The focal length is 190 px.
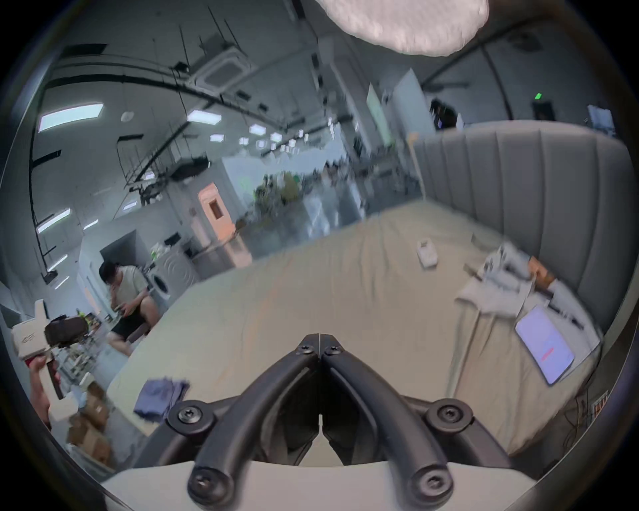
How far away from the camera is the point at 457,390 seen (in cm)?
20.9

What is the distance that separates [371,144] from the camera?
4.981m

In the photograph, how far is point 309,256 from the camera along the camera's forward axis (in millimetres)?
923

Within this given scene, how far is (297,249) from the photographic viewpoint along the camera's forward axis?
3.566ft

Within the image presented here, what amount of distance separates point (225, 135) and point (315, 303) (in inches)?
321.23

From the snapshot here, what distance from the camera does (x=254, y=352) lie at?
1.592 ft

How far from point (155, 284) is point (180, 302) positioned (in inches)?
74.27

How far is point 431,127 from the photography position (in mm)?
1824

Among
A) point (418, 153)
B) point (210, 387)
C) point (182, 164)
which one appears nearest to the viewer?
point (210, 387)

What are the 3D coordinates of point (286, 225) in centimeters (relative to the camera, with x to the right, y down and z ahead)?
(-77.4, -71.5, 433.4)

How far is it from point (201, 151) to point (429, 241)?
8.318 metres

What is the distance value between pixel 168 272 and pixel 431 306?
10.287 feet

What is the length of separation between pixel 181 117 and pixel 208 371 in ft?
25.069

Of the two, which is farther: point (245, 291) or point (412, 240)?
point (245, 291)

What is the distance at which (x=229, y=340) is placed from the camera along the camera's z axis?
1.863 ft

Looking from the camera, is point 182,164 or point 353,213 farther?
point 182,164

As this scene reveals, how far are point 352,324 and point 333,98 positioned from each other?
25.703ft

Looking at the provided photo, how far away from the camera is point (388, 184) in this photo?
13.141 ft

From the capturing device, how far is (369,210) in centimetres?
287.3

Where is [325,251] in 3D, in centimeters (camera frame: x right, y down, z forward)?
(2.9, -2.2, 90.6)

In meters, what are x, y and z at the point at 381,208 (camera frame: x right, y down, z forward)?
(0.934, -0.715, 2.709)

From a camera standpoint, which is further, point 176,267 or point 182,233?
point 182,233

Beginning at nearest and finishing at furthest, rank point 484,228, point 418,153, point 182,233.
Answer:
1. point 484,228
2. point 418,153
3. point 182,233
